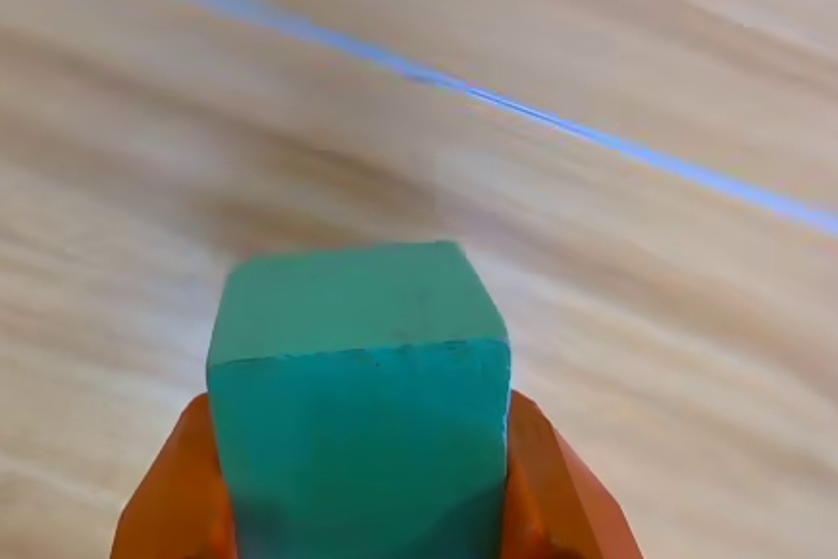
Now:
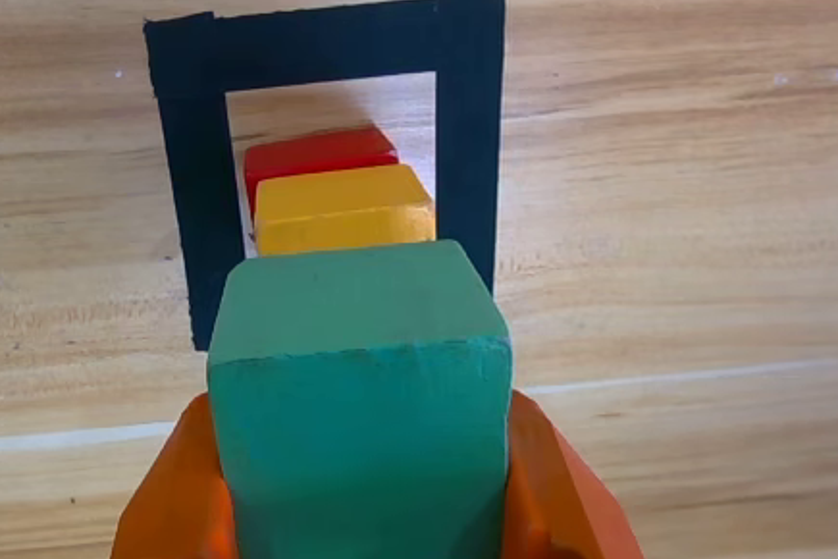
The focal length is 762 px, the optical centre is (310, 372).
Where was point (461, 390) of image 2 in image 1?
moved
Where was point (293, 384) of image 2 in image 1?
moved
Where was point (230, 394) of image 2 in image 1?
moved
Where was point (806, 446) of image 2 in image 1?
out of view
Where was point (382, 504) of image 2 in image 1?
moved
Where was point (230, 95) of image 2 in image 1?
out of view
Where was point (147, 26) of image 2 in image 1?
out of view
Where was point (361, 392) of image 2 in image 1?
moved
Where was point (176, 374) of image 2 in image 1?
out of view
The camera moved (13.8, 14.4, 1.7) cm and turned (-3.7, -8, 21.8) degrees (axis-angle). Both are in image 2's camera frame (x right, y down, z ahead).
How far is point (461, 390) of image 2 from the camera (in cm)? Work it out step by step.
Same point in image 1: it moved, so can't triangulate
Depth by eye ≈ 9.9 cm
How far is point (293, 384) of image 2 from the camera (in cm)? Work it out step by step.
Same point in image 1: it moved, so can't triangulate
Depth by eye ≈ 9.9 cm
